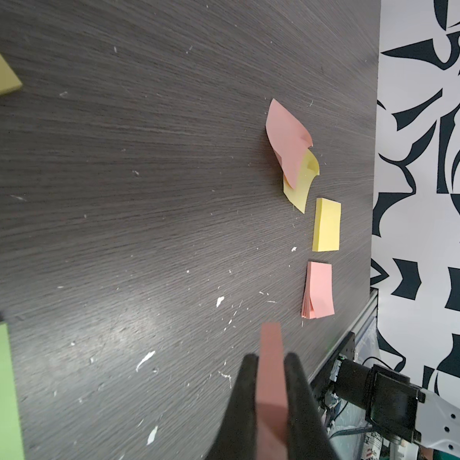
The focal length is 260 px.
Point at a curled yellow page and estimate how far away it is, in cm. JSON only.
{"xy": [296, 194], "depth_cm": 34.1}
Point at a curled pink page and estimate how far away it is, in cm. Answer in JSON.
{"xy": [288, 136], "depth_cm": 30.2}
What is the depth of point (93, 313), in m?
0.158
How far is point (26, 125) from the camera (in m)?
0.127
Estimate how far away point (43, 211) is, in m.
0.135
